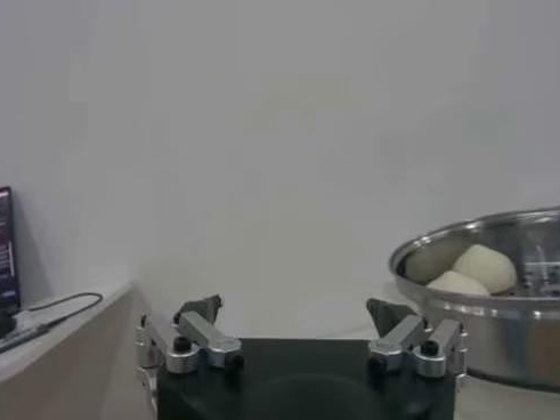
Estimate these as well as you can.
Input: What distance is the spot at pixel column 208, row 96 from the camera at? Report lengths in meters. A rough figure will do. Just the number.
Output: 0.74
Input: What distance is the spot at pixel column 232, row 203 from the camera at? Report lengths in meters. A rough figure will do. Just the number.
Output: 0.75
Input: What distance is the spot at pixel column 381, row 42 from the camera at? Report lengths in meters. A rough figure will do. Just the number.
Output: 0.70
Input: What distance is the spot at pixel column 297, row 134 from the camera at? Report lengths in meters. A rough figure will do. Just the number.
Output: 0.73
